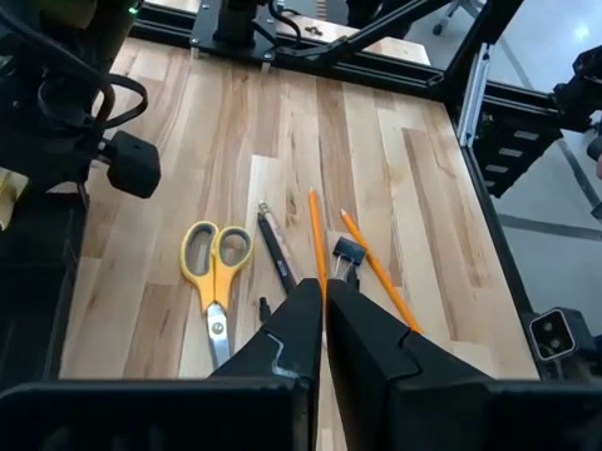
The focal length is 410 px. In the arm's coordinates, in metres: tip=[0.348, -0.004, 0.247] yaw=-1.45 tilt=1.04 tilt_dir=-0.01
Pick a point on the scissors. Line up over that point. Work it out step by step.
Scissors: at (215, 271)
Going straight down, the gripper lands: below the picture
Gap right in the picture ≈ -0.035 m
Gap up in the picture ≈ 0.161 m
Picture right, in the arm's axes = (cos(yaw), sin(yaw)) = (cos(-1.45), sin(-1.45)) = (0.121, -0.993)
Picture up, in the arm's axes = (-sin(yaw), cos(yaw)) = (0.993, 0.121)
Move = gap right · picture right + gap up · picture up = -0.035 · (0.121, -0.993) + 0.161 · (0.993, 0.121) = (0.156, 0.054) m
Target = tip + move = (0.348, -0.004) + (0.156, 0.054) = (0.504, 0.050) m
Length of the move = √(0.156² + 0.054²) = 0.165 m
Lined up to begin with (within 0.02 m)? 0.165 ≥ 0.02, so no
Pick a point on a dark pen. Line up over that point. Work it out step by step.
Dark pen: at (275, 252)
Going straight down, the gripper lands: below the picture
Gap right in the picture ≈ 0.024 m
Gap up in the picture ≈ 0.197 m
Picture right, in the arm's axes = (cos(yaw), sin(yaw)) = (cos(-1.45), sin(-1.45)) = (0.121, -0.993)
Picture up, in the arm's axes = (-sin(yaw), cos(yaw)) = (0.993, 0.121)
Move = gap right · picture right + gap up · picture up = 0.024 · (0.121, -0.993) + 0.197 · (0.993, 0.121) = (0.199, 0.000) m
Target = tip + move = (0.348, -0.004) + (0.199, 0.000) = (0.547, -0.004) m
Length of the move = √(0.199² + 0.000²) = 0.199 m
Lined up to begin with (within 0.02 m)? 0.199 ≥ 0.02, so no
